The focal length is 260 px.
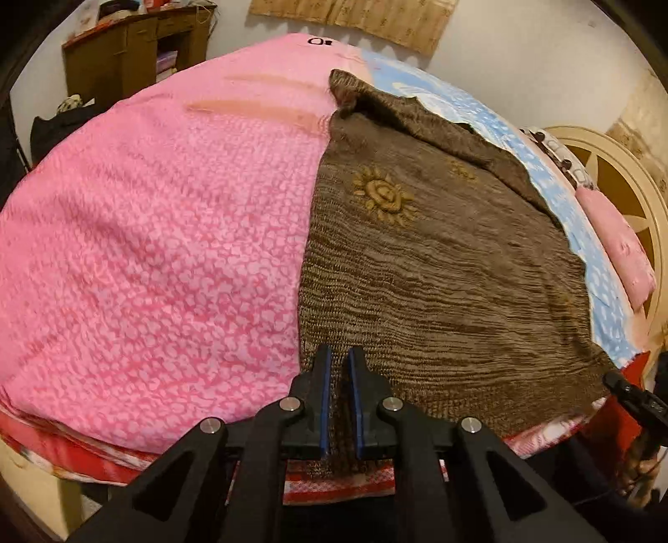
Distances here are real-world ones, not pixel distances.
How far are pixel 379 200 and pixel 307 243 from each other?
67 mm

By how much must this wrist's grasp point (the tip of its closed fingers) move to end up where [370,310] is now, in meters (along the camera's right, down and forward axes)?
(0.018, -0.023, 0.003)

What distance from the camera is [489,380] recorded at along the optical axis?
14.1cm

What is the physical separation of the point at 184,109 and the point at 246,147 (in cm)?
9.8

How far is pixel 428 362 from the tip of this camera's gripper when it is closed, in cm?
5.1

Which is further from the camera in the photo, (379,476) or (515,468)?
(379,476)

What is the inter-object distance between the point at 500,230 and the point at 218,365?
0.856 ft

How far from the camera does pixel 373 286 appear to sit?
0.14 m

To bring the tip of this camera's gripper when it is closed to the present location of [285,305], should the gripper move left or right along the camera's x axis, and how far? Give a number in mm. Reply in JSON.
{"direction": "left", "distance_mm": 24}

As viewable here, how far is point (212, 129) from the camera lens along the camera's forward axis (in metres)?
0.16

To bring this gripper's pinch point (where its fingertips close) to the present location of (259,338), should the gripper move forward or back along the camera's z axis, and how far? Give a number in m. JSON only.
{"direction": "back", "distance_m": 0.019}

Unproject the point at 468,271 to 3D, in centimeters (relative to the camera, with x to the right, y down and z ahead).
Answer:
(9.7, -1.2, 17.2)

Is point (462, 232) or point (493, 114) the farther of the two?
point (493, 114)

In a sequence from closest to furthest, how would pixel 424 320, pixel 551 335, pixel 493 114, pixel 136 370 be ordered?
pixel 136 370 → pixel 424 320 → pixel 551 335 → pixel 493 114

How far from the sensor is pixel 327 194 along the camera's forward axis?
156 mm

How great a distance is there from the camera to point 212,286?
0.361 ft

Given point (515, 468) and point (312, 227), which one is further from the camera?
point (312, 227)

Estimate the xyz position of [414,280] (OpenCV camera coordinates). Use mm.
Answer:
(47, -5, 151)

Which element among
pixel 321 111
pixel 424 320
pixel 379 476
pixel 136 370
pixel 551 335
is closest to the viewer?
pixel 136 370

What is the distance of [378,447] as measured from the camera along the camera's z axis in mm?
64

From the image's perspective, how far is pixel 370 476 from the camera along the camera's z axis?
103 mm

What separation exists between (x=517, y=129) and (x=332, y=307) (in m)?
1.68

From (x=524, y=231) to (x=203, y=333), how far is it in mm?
325

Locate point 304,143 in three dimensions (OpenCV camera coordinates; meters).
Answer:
(-0.025, -0.114, 0.180)

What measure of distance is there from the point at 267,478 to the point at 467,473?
53mm

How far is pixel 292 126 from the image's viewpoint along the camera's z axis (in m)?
0.19

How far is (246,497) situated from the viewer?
0.137 feet
